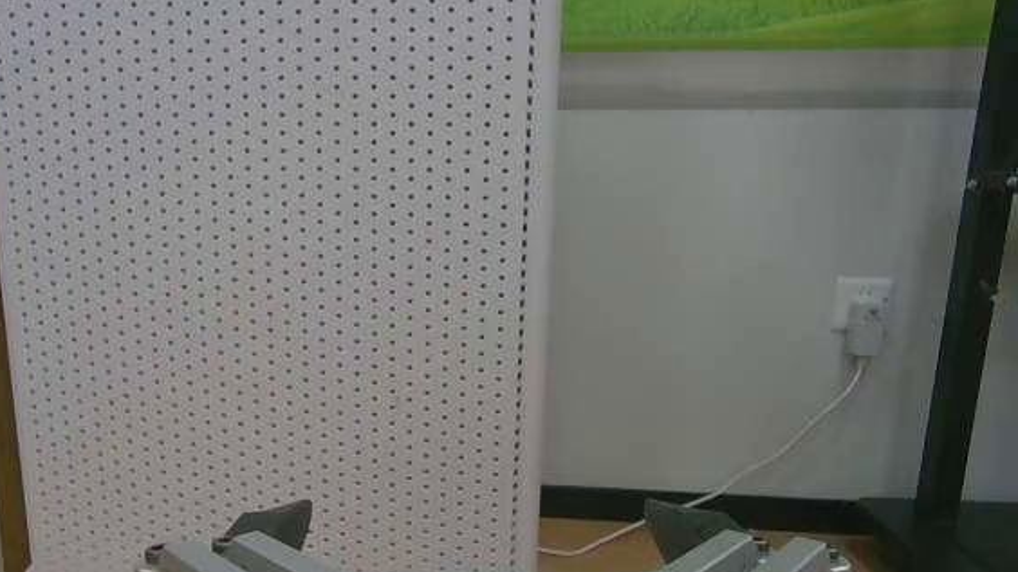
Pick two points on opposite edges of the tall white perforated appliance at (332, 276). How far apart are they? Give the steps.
Actual size ≈ 53.9 cm
Opposite edges: (2, 276), (544, 276)
Size in the image = 544 - 2 = 542 px
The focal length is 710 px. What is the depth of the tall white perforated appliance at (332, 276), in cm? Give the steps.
Distance = focal length × actual size / size in the image = 710 × 53.9 / 542 = 70.6 cm
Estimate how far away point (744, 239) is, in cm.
112.4
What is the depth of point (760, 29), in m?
1.059
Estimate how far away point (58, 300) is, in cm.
70.7
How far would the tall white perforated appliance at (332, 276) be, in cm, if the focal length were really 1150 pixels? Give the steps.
Distance = focal length × actual size / size in the image = 1150 × 53.9 / 542 = 114.4 cm
